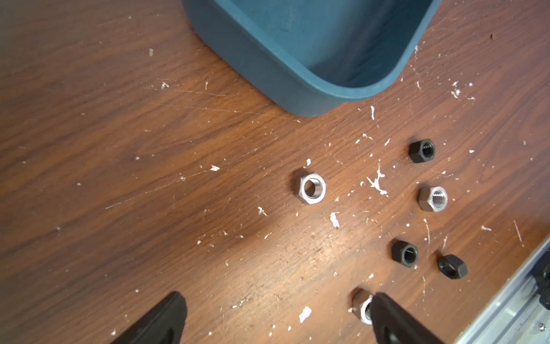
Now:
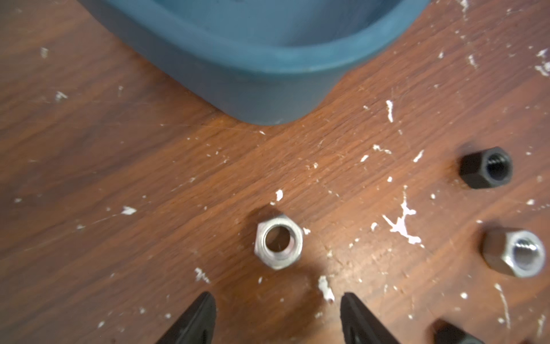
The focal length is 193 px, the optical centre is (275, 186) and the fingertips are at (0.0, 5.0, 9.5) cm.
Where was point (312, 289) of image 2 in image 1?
[327, 220]
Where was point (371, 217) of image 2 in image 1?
[360, 178]
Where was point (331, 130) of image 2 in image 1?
[339, 122]
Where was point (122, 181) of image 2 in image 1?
[210, 148]
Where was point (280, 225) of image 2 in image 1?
[312, 179]
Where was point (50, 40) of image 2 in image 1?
[155, 43]
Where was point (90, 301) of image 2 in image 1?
[191, 227]
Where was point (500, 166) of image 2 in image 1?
[429, 149]
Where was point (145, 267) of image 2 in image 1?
[226, 205]
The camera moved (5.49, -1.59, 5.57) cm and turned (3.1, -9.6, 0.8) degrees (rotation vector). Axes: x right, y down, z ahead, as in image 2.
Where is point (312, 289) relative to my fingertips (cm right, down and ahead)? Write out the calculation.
Match in image 1: (327, 220)
Lens distortion: small, but non-square pixels can throw off triangulation
Depth by eye ≈ 10.5 cm
Right of the camera ≈ 2.0 cm
Down from the camera ≈ 5.2 cm
Offset = (right, down, depth) - fingertips = (2.0, 5.2, 10.5) - (0.0, 5.0, 9.5) = (2.0, 0.2, 1.0) cm
Would closing now pinch that exact spot? maybe
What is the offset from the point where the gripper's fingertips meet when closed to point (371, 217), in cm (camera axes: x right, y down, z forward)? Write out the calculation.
Match in image 1: (360, 178)
Lens distortion: small
Without the rotation = (360, 178) rotated by (-3.1, 9.6, -0.8) degrees = (402, 187)
Shift in x = 402 - 371 = 31 px
Pixels from centre = 402 - 275 = 127 px
Depth = (focal length · move right - pixels from centre · move ahead) / shift = (193 · 5.49 - 127 · 5.57) / 31 = (1059.57 - 707.39) / 31 = 352.18 / 31 = 11.4 cm
Right of the camera = (x - centre x) · depth / focal length = (371 - 275) · 11.4 / 193 = 5.7 cm
Down from the camera = (y - centre y) · depth / focal length = (217 - 186) · 11.4 / 193 = 1.8 cm
Offset = (right, down, depth) - fingertips = (5.7, 1.8, 11.4) - (0.0, 5.0, 9.5) = (5.7, -3.2, 1.9) cm
Would closing now pinch that exact spot? no
